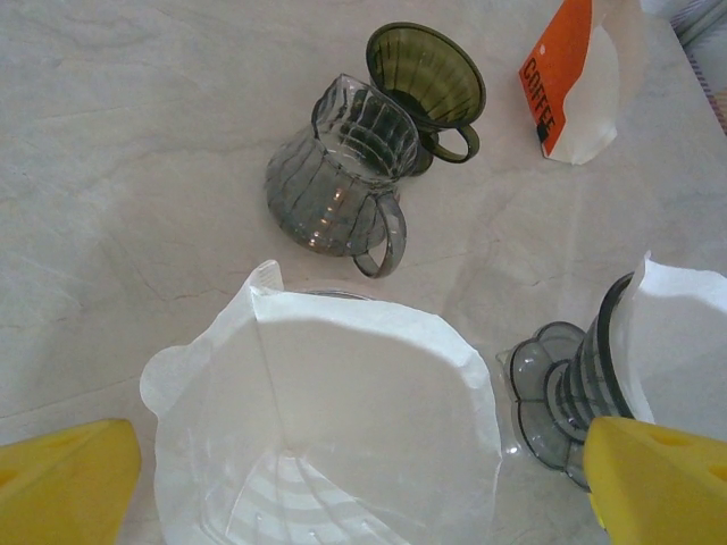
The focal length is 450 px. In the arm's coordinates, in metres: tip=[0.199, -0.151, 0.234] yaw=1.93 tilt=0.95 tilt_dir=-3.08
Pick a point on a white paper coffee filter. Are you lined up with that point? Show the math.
White paper coffee filter: pixel (324, 419)
Going straight down, the gripper lands at: (267, 461)
Offset right in the picture ≈ 0.023 m
Offset up in the picture ≈ 0.017 m
Picture right, in the arm's axes = (cos(yaw), sin(yaw)) = (cos(1.93), sin(1.93)) = (-0.352, 0.936)
Picture up, in the arm's axes = (-sin(yaw), cos(yaw)) = (-0.936, -0.352)
Move = offset right × picture right + offset up × picture up = 0.023 × (-0.352, 0.936) + 0.017 × (-0.936, -0.352) = (-0.024, 0.016) m
Target = tip + move = (0.199, -0.151) + (-0.024, 0.016) = (0.175, -0.135) m
Length of the move = √((-0.024)² + 0.016²) = 0.029 m
Lined up (within 0.02 m)? 0.029 ≥ 0.02, so no
